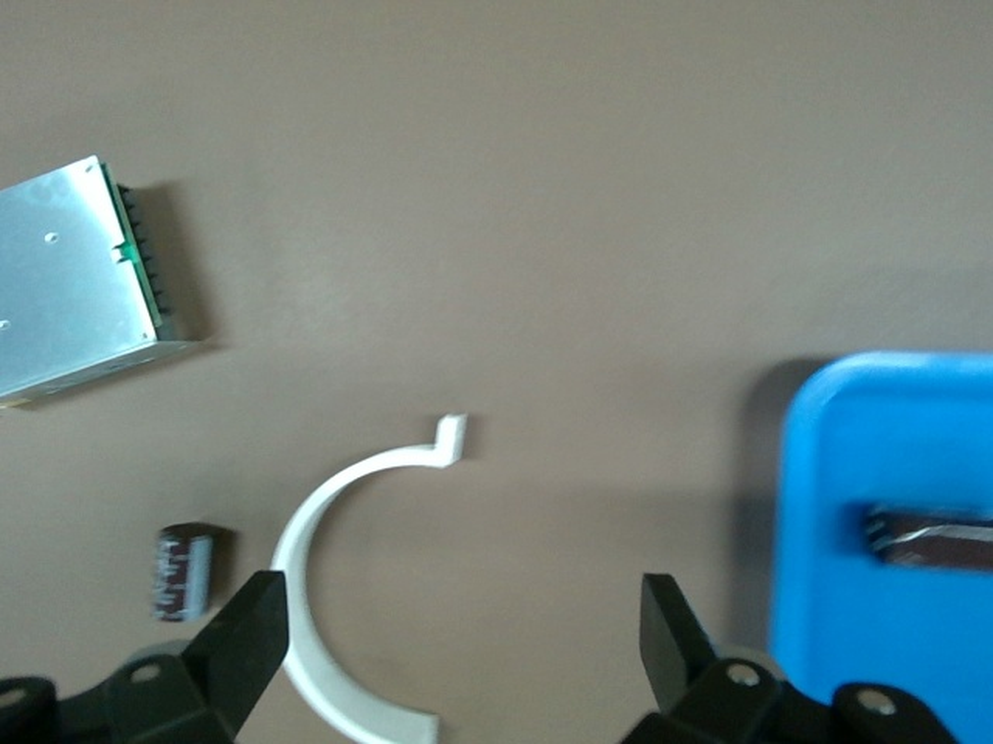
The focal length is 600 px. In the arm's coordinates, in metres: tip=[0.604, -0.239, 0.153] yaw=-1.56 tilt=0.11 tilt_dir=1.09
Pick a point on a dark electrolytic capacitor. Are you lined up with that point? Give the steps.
Dark electrolytic capacitor: at (183, 551)
Going straight down, the gripper lands at: (512, 483)
Error right in the image ≈ -0.173 m
Error up in the image ≈ -0.032 m
Image right, in the arm's axes = (cos(yaw), sin(yaw)) = (cos(-1.56), sin(-1.56)) = (0.011, -1.000)
Image up, in the arm's axes = (-sin(yaw), cos(yaw)) = (1.000, 0.011)
Move = error right × image right + error up × image up = -0.173 × (0.011, -1.000) + (-0.032) × (1.000, 0.011) = (-0.034, 0.173) m
Goal = tip + move = (0.604, -0.239) + (-0.034, 0.173) = (0.570, -0.066) m
Length of the move = √((-0.034)² + 0.173²) = 0.176 m
Lined up (within 0.02 m)? 0.176 ≥ 0.02, so no
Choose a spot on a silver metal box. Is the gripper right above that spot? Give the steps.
Silver metal box: at (84, 316)
Going straight down, the gripper lands at: (512, 483)
Error right in the image ≈ -0.212 m
Error up in the image ≈ 0.092 m
Image right, in the arm's axes = (cos(yaw), sin(yaw)) = (cos(-1.56), sin(-1.56)) = (0.011, -1.000)
Image up, in the arm's axes = (-sin(yaw), cos(yaw)) = (1.000, 0.011)
Move = error right × image right + error up × image up = -0.212 × (0.011, -1.000) + 0.092 × (1.000, 0.011) = (0.090, 0.213) m
Goal = tip + move = (0.604, -0.239) + (0.090, 0.213) = (0.694, -0.026) m
Length of the move = √(0.090² + 0.213²) = 0.231 m
Lined up (within 0.02 m)? 0.231 ≥ 0.02, so no
